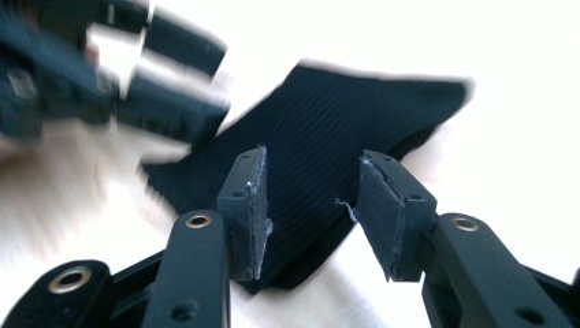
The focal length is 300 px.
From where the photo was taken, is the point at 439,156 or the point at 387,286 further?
the point at 439,156

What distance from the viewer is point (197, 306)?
4.7 centimetres

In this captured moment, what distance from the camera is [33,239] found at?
148 millimetres

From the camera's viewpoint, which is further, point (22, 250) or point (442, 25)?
point (442, 25)

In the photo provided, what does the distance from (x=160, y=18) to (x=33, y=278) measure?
139 mm

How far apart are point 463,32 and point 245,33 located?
6.41 inches

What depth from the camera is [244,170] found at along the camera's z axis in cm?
8.3

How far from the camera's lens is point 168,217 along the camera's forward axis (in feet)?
0.49

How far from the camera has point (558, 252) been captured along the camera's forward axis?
131mm

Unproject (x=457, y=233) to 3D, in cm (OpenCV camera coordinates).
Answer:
(3.6, 1.5, 6.3)

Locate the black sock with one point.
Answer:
[328, 130]

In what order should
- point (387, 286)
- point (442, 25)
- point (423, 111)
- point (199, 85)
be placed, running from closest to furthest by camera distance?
point (387, 286) < point (423, 111) < point (199, 85) < point (442, 25)

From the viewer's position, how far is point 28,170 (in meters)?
0.17

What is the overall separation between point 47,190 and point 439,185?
0.21 meters

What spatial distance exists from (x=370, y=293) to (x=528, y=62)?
18.9cm

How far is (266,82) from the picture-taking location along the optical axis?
200 millimetres

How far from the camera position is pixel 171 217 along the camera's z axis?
0.15m

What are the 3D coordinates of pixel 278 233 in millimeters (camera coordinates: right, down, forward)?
(-4, 28, 119)
